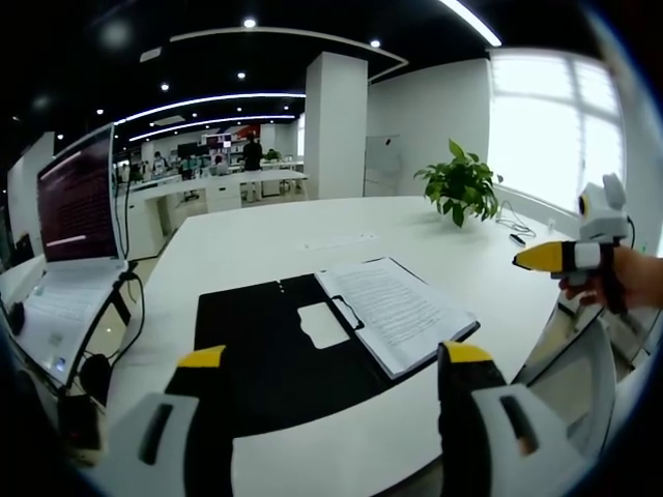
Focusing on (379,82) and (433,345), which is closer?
(433,345)

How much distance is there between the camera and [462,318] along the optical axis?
0.34 metres

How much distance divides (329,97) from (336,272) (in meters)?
2.82

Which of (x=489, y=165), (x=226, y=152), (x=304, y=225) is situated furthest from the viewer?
(x=226, y=152)

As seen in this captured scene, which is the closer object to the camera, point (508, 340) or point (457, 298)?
point (508, 340)

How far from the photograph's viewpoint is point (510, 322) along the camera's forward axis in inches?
13.02

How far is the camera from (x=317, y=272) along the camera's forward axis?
49.6 centimetres

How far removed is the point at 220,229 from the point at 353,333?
68.7cm

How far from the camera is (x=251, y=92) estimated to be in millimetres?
3764

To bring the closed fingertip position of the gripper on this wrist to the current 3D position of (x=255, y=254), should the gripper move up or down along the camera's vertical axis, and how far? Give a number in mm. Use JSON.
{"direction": "up", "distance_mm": 42}

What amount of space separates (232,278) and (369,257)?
1.189ft

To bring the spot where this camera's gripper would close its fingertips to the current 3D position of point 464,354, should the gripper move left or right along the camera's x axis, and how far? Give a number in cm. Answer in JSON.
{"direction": "right", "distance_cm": 5.8}

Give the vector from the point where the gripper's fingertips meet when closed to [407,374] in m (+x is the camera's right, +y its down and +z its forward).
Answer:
(0.103, 0.123, 0.149)

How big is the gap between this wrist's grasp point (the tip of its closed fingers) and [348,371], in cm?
19.8

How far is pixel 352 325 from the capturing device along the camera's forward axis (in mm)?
350

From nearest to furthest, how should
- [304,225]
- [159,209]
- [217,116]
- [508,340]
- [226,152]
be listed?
[508,340]
[304,225]
[159,209]
[226,152]
[217,116]

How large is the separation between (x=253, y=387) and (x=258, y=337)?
99 millimetres

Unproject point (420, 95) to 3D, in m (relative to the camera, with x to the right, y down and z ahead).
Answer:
(1.305, -2.315, 2.524)

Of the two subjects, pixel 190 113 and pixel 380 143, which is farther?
pixel 190 113

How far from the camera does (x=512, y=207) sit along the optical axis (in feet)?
5.78

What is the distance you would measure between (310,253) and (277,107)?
272.84 inches

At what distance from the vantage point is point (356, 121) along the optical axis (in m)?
2.73

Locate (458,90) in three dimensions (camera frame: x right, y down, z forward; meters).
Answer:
(1.625, -2.064, 1.939)

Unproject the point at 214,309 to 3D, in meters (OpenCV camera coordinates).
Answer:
(-0.236, 0.120, 0.375)

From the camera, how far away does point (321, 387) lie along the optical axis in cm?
24.8

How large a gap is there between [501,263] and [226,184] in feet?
7.91

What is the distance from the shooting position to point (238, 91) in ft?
11.90
